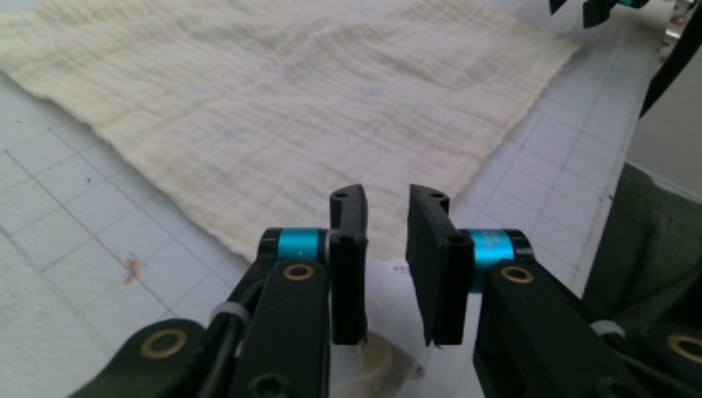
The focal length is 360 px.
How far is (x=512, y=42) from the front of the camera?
0.280m

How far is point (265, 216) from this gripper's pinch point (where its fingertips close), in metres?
0.065

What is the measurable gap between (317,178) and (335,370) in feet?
0.303

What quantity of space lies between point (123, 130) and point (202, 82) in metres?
0.054

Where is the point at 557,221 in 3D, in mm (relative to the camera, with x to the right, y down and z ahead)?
(100, 11, 173)

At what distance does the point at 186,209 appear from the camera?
156 mm

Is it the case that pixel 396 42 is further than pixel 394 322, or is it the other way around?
pixel 396 42

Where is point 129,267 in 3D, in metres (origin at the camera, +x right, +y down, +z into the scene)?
(-0.085, 0.026, 0.138)

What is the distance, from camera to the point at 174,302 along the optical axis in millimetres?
131

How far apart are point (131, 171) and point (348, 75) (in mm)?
136

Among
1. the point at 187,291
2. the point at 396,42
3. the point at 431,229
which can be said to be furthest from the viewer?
the point at 396,42

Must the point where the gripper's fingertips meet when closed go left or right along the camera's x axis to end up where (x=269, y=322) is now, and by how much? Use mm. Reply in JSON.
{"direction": "left", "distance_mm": 23}

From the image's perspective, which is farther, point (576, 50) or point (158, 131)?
point (576, 50)

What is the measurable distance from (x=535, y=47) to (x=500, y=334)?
0.282 meters

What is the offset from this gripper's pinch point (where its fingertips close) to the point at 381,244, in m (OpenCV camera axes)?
(0.003, 0.012, 0.042)

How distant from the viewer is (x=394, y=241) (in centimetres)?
15.7

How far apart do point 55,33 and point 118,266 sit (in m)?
0.186

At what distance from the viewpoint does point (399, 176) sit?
0.180 metres

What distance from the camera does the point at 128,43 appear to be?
0.749 feet

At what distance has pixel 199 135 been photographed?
184mm

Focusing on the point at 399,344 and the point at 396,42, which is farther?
the point at 396,42

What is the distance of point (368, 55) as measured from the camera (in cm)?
24.7

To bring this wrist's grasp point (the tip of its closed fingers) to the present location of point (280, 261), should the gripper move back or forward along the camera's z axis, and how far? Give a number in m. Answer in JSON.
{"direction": "back", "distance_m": 0.040}

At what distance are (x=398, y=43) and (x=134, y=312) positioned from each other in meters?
0.231

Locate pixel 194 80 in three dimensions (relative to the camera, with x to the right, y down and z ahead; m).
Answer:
(-0.093, -0.070, 0.211)

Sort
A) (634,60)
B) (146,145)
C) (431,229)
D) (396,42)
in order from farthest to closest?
(634,60), (396,42), (146,145), (431,229)

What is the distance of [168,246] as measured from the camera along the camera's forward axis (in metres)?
0.145
